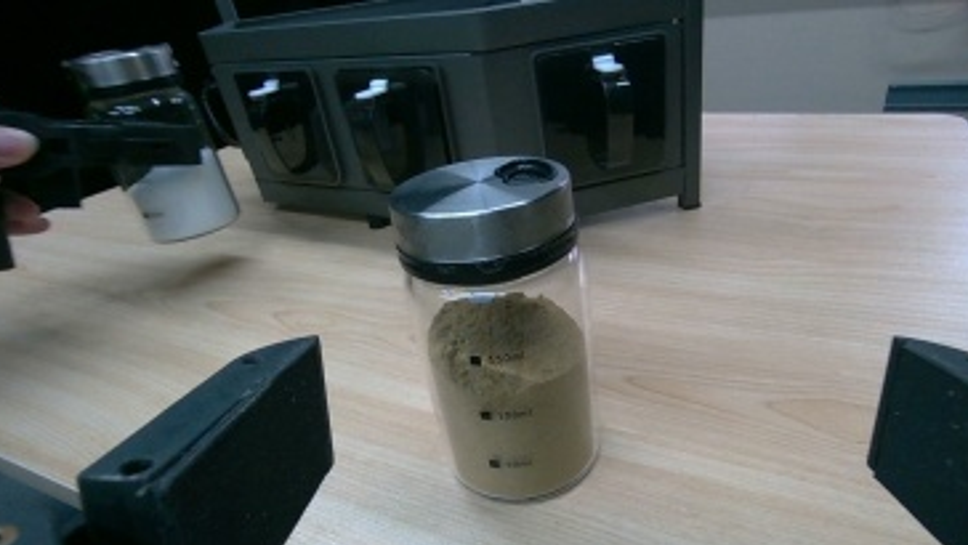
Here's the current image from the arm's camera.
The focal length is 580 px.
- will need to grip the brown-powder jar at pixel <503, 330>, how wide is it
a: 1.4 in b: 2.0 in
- b
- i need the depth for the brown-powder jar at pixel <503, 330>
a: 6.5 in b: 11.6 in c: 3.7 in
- a
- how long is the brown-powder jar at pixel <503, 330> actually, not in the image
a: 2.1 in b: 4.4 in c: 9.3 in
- b
